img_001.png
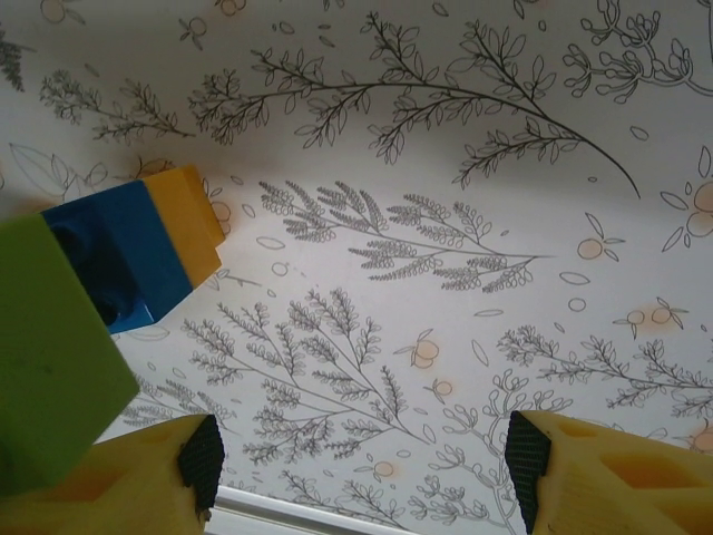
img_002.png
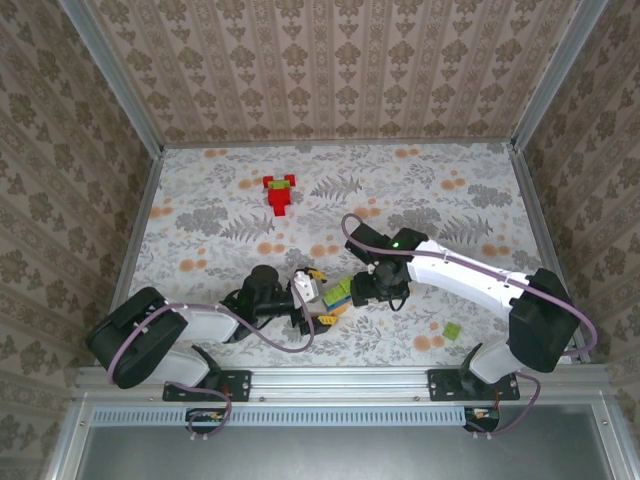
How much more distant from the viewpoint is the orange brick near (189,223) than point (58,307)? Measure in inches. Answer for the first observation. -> about 3.2 inches
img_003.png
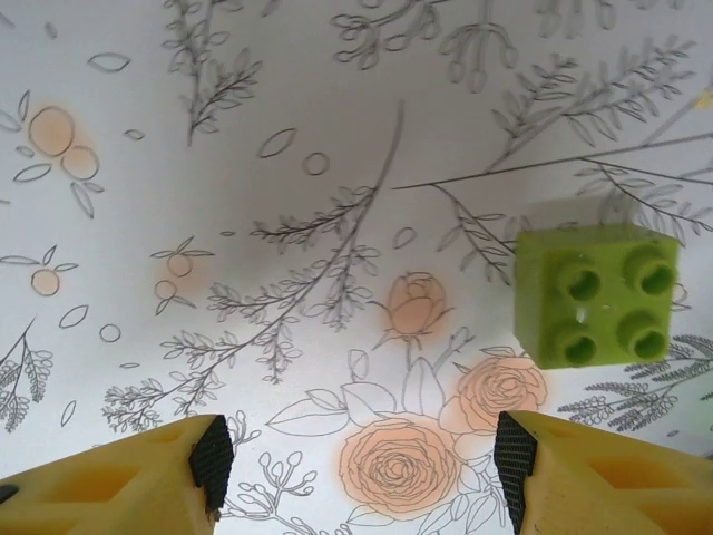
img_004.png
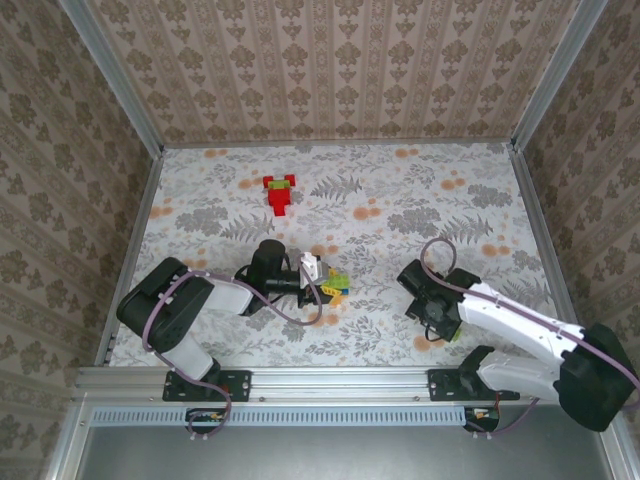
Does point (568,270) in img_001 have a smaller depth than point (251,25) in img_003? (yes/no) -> no
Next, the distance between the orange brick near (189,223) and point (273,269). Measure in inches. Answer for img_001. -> about 1.6 inches
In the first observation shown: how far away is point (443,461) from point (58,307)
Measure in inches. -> about 7.2 inches
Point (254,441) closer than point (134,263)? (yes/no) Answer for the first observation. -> no
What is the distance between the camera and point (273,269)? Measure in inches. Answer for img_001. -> about 6.9 inches
